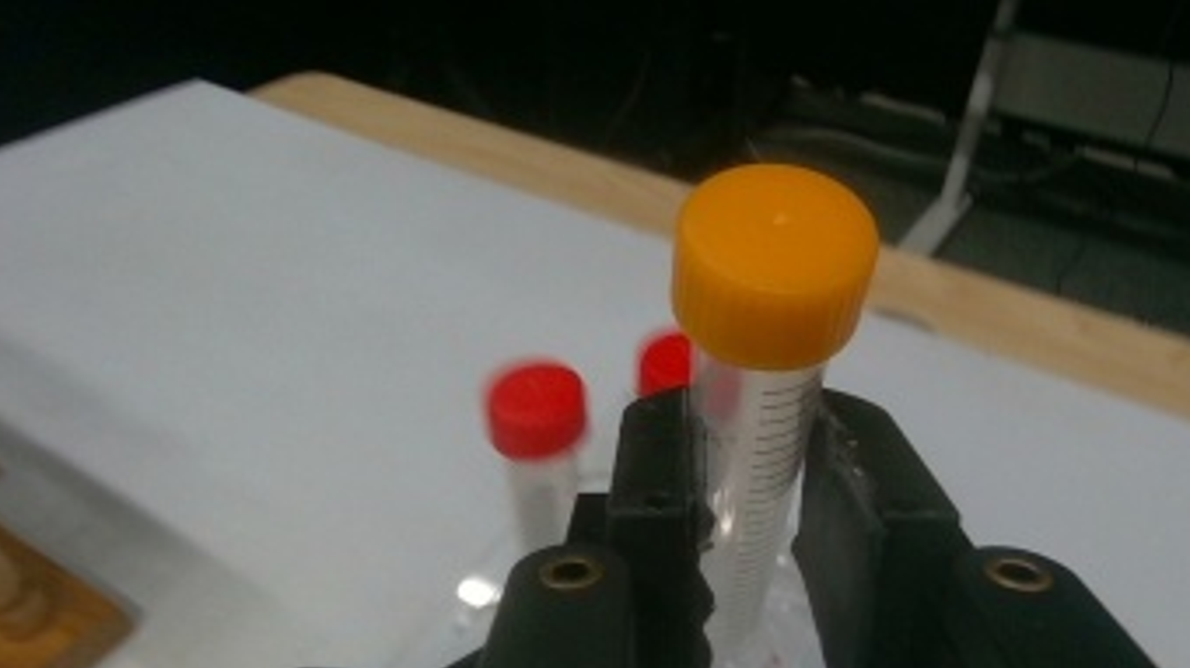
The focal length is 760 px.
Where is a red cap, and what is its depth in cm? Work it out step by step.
Location: (533, 400)
Opposite edges: (487, 418), (584, 401)
Span in pixels = √((584 − 487)² + (418 − 401)²) = 98 px
Physical span ≈ 1.9 cm
Distance = focal length × physical span / span in pixels = 760 × 1.9 / 98 = 14.7 cm
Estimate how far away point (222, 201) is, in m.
0.451
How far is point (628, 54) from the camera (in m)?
1.472
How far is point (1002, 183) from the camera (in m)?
1.740
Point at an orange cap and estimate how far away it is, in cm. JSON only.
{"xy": [750, 260], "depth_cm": 7.2}
